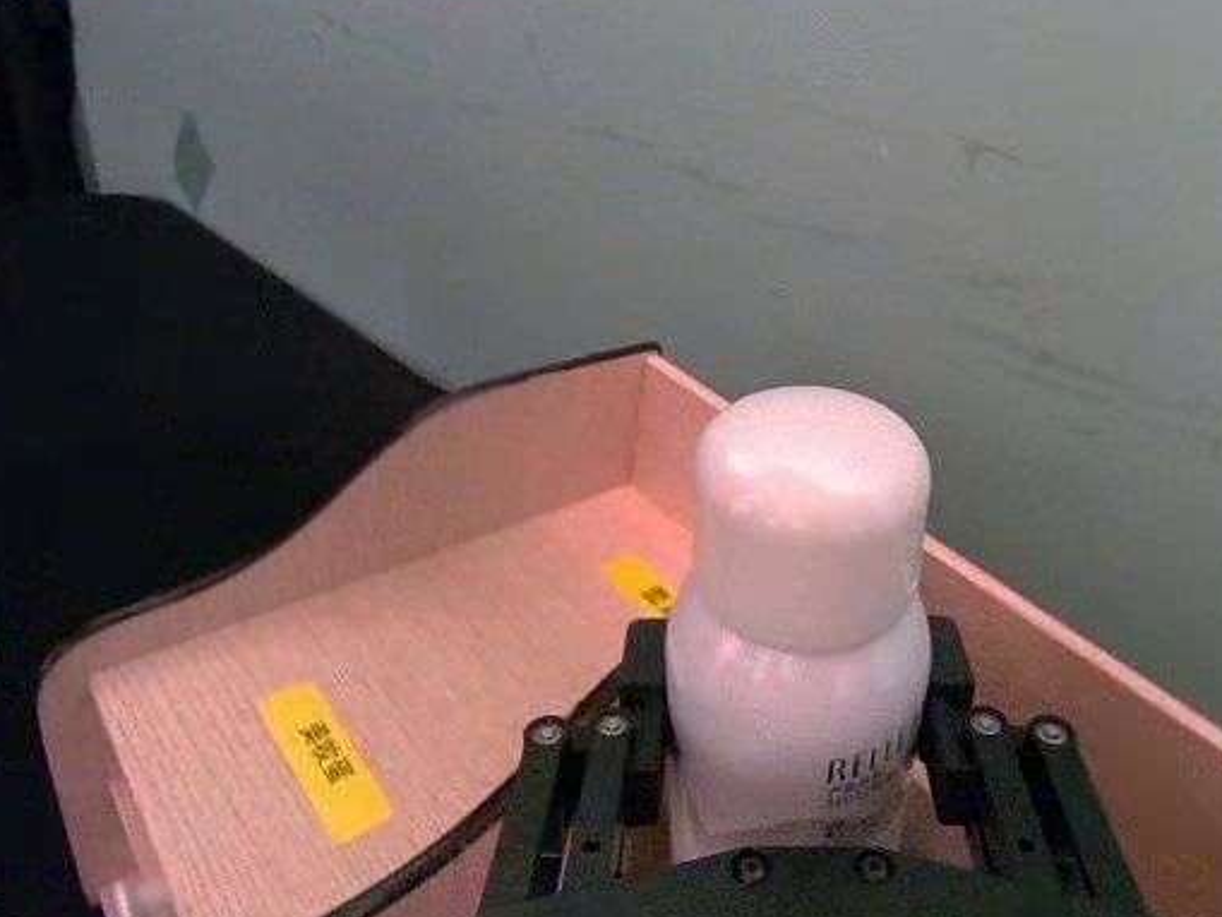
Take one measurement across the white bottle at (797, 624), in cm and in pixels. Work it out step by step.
Actual span: about 3.8 cm
Endpoints: (671, 623), (925, 626)
Span in the image = sqrt((925 - 671)^2 + (626 - 623)^2) = 254 px
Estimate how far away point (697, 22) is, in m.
0.370
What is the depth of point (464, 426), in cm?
28.8
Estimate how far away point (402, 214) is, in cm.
54.6
